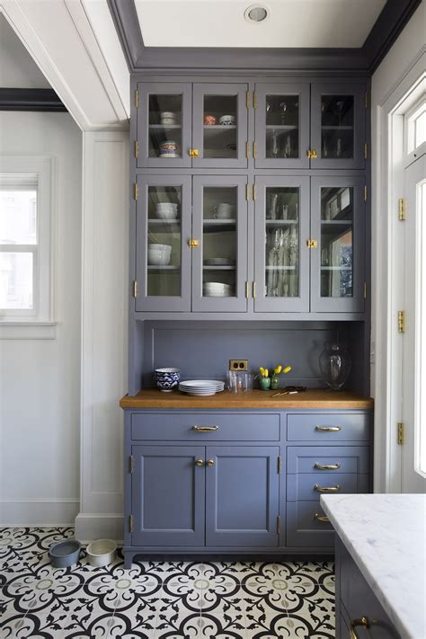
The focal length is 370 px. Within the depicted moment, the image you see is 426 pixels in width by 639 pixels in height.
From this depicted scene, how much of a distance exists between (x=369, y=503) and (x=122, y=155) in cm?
223

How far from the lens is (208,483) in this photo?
2.00 m

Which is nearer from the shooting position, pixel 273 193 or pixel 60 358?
pixel 273 193

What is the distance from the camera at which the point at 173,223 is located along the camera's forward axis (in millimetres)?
2117

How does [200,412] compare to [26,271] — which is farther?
[26,271]

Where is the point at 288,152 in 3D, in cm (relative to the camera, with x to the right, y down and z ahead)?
(43, -96, 212)

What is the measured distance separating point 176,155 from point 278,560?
93.6 inches

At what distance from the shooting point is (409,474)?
1807 millimetres

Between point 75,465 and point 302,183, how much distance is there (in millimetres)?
2331

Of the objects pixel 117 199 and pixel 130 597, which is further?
pixel 117 199

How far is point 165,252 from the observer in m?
2.12

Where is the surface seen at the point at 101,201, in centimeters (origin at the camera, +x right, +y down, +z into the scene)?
(-70, -74, 230)

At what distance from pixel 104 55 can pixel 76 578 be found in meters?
2.59

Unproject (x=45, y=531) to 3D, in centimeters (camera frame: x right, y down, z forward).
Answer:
(-111, 141, 244)

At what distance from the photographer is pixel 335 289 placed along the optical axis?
2123mm

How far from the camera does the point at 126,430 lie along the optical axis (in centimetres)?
202

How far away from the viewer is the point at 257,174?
6.88ft

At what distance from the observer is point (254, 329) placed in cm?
245

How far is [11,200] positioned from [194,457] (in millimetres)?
2101

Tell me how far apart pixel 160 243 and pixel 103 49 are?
916 mm

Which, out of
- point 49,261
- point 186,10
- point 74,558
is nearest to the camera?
point 186,10

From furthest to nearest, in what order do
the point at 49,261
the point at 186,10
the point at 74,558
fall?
1. the point at 49,261
2. the point at 74,558
3. the point at 186,10

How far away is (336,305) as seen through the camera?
2.11m
